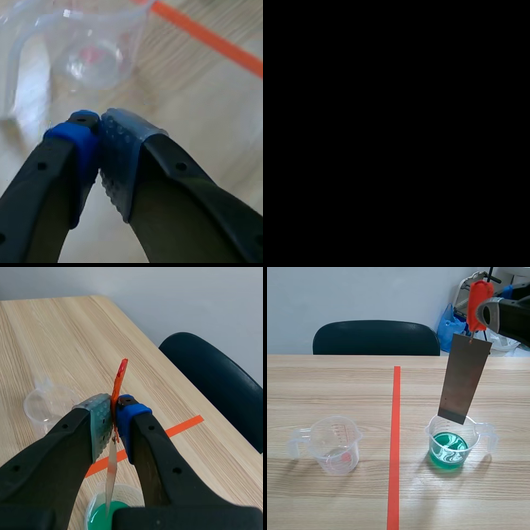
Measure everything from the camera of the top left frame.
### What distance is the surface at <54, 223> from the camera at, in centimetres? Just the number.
9.0

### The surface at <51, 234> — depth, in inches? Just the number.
3.4

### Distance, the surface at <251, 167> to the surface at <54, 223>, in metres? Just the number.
0.224

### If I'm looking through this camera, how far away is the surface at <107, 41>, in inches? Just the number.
10.5

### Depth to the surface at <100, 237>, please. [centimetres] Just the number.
24.0

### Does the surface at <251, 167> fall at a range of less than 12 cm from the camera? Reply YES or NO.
NO

